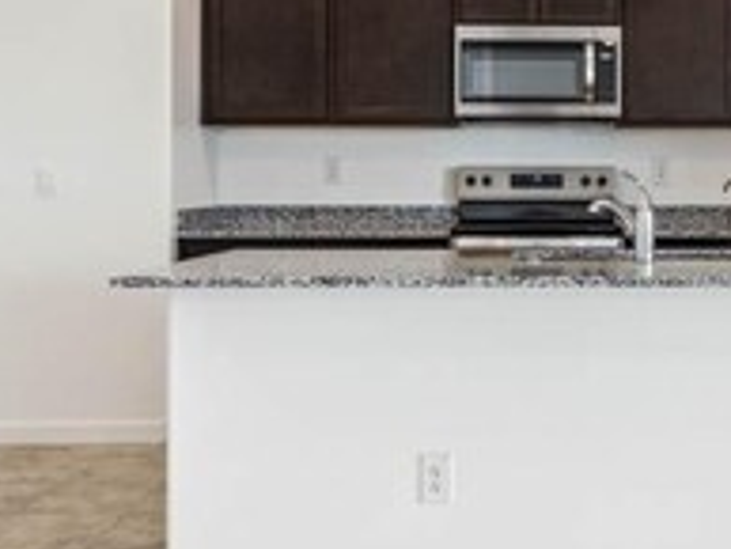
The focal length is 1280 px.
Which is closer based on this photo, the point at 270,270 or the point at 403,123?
the point at 270,270

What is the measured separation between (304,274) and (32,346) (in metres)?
2.74

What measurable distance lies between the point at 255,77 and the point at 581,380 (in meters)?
3.02

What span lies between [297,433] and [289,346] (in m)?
0.21

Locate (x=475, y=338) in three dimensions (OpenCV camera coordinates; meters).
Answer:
(0.27, 0.15, 3.08)

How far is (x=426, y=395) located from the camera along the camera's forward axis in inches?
122

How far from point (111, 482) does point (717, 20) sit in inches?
122

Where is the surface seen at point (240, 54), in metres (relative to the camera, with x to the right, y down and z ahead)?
(-0.53, -0.96, 5.69)

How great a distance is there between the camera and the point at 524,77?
18.0 ft

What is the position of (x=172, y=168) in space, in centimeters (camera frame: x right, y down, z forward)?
(-76, -44, 539)

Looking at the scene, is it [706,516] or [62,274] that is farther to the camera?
[62,274]

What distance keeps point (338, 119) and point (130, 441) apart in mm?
1591

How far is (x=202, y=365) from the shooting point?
315 centimetres

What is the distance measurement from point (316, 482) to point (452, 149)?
3001mm

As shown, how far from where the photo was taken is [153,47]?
5332mm

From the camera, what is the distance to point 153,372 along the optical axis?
546 centimetres

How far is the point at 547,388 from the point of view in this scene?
10.1 feet

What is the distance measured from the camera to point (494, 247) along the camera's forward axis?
162 inches

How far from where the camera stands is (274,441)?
3.15 metres

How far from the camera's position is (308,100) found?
566 centimetres

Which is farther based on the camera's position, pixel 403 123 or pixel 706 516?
pixel 403 123
